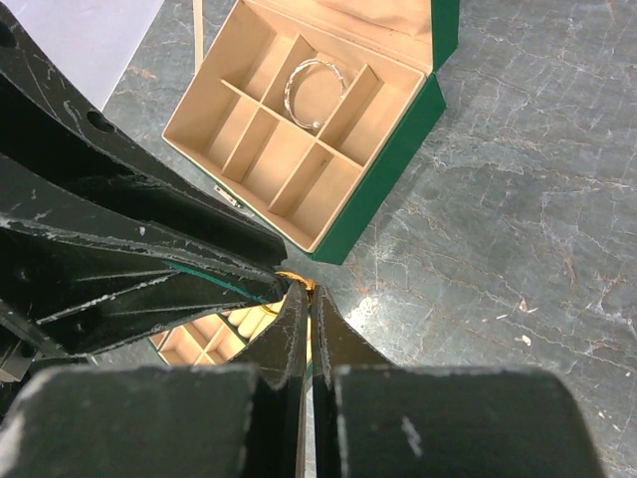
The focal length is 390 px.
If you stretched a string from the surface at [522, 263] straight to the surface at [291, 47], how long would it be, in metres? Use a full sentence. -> The vector from the surface at [522, 263] to the surface at [291, 47] has a length of 0.292 m.
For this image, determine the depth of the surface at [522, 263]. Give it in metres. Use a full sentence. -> The photo places the surface at [522, 263] at a depth of 0.300 m.
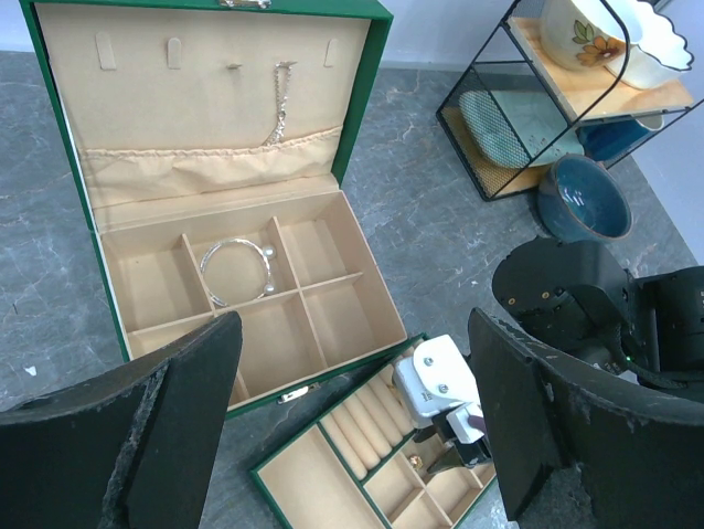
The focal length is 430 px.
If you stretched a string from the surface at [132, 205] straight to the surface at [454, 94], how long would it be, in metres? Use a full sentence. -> The vector from the surface at [132, 205] to the surface at [454, 94] has a length of 0.457 m.
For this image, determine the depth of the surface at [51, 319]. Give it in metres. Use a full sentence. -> The photo places the surface at [51, 319] at a depth of 0.354 m.
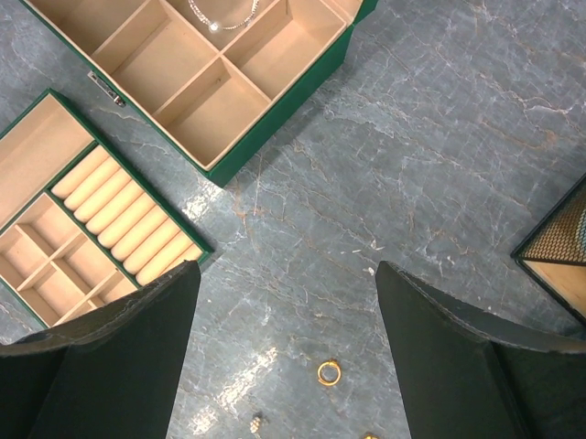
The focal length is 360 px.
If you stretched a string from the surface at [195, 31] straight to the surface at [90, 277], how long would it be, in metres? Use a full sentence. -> The vector from the surface at [195, 31] to the surface at [90, 277] has a length of 0.246 m.
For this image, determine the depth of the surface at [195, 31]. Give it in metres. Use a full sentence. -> The photo places the surface at [195, 31] at a depth of 0.311 m.
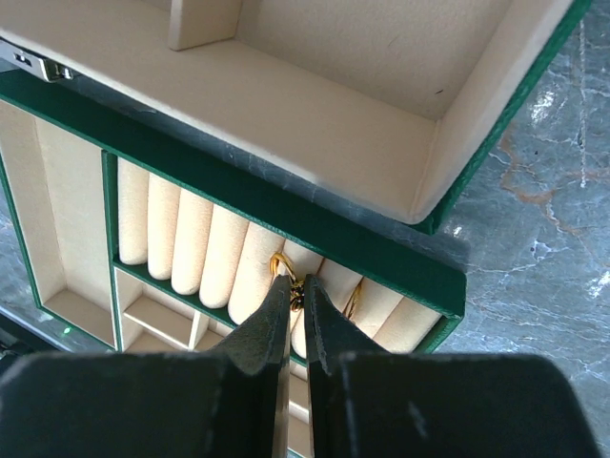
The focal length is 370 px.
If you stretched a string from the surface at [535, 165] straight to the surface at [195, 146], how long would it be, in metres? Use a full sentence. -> The vector from the surface at [535, 165] to the surface at [195, 146] has a length of 0.125 m.
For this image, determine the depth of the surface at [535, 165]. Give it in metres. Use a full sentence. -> The photo places the surface at [535, 165] at a depth of 0.113 m.
